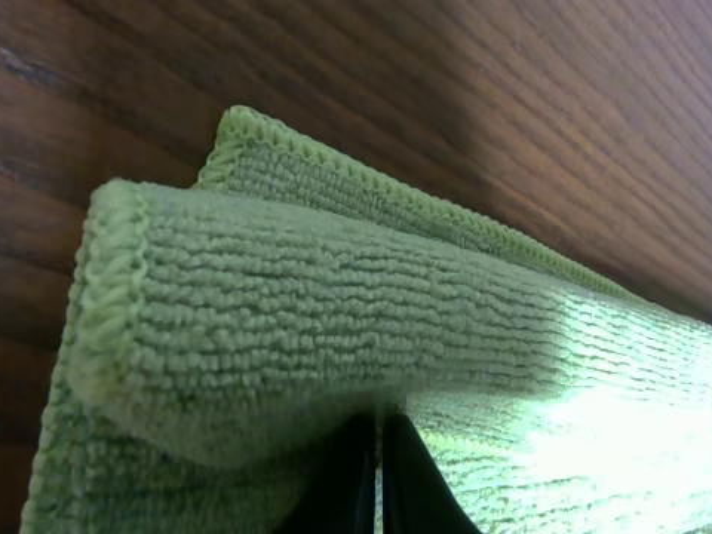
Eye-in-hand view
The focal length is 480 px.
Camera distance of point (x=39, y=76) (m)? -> ~0.066 meters
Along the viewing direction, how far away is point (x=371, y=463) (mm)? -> ~75 millimeters
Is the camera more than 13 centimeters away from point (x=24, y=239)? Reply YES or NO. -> NO
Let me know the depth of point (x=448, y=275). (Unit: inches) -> ~3.6 inches
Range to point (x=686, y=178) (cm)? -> ~16.7 centimeters
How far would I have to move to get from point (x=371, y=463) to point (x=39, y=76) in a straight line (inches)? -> ~2.9 inches
